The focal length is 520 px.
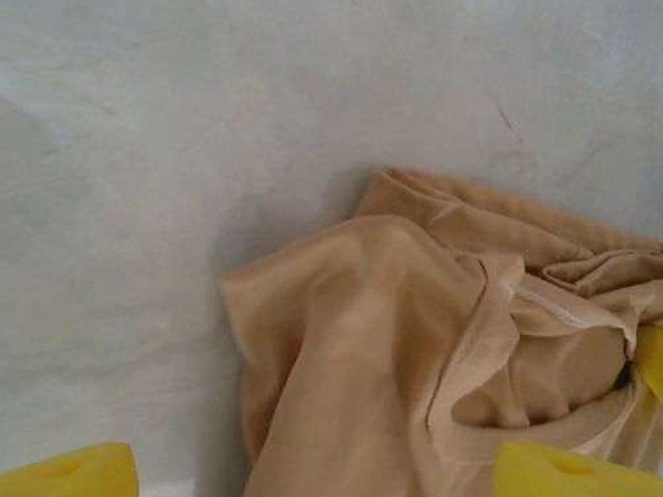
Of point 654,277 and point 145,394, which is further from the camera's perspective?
point 654,277

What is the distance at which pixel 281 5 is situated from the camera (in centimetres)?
15.4

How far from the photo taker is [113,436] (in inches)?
5.78

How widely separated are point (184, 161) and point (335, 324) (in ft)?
0.205

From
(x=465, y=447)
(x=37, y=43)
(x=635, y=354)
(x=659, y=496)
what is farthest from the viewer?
(x=635, y=354)

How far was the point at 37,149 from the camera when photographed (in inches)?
5.03

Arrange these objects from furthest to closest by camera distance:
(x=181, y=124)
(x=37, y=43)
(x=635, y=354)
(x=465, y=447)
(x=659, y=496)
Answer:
(x=635, y=354), (x=465, y=447), (x=181, y=124), (x=37, y=43), (x=659, y=496)

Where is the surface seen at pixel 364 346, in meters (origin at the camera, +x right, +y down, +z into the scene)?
(0.009, 0.027, 0.143)

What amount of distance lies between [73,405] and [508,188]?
6.85 inches

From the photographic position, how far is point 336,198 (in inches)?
6.83

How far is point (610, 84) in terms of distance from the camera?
0.235m

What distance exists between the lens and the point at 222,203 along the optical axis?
154 mm

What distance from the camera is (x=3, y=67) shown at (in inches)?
4.79

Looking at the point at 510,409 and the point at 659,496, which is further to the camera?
the point at 510,409

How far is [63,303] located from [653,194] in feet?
0.882

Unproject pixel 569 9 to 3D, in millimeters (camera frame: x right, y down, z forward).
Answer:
(95, -95, 215)

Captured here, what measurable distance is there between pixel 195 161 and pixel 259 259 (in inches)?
1.40

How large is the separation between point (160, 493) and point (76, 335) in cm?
5.8

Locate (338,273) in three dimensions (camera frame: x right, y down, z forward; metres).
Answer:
(0.002, 0.007, 0.143)

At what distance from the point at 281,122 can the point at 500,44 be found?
9.5 cm

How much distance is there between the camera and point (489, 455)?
0.184 m

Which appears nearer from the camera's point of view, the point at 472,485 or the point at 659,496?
the point at 659,496

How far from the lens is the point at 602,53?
23.0cm
